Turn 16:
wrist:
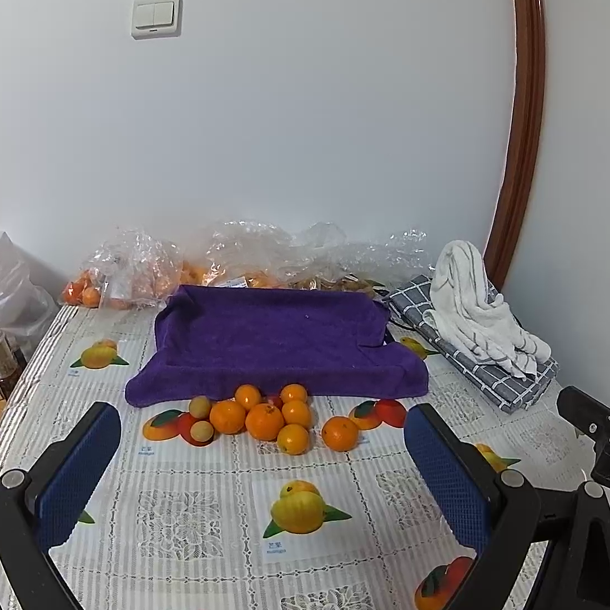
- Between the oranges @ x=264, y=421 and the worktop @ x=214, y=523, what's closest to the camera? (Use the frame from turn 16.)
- the worktop
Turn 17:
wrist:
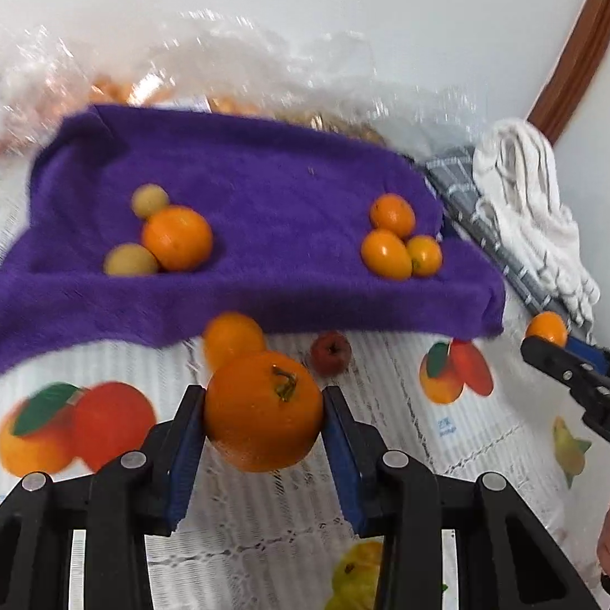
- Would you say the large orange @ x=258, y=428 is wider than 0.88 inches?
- yes
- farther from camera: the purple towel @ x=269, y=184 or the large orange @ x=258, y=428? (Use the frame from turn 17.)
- the purple towel
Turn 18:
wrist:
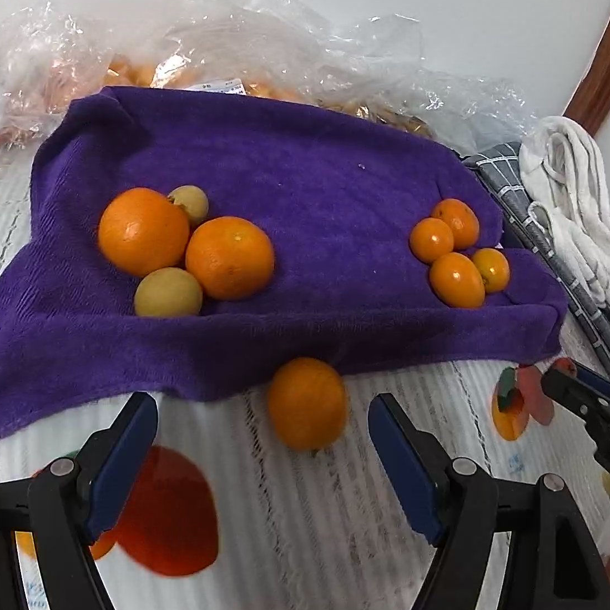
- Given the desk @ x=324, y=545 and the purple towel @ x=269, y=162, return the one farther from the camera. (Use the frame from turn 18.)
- the purple towel
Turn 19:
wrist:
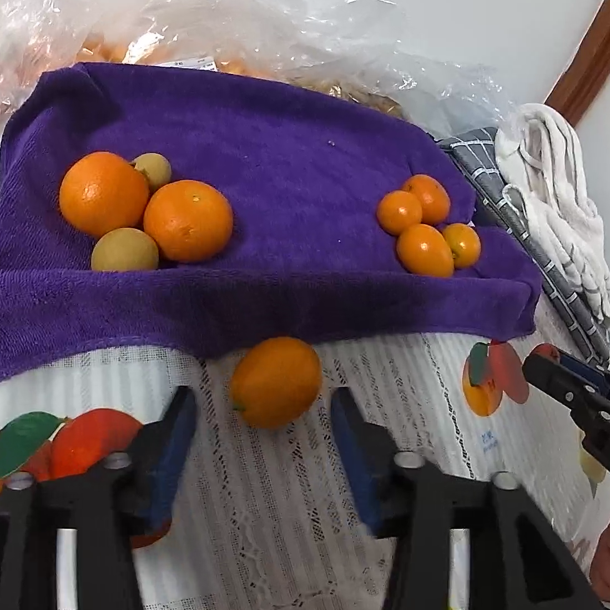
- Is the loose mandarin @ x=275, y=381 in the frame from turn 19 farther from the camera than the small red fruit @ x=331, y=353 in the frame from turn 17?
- no
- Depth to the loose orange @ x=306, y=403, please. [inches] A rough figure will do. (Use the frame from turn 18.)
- 5 inches
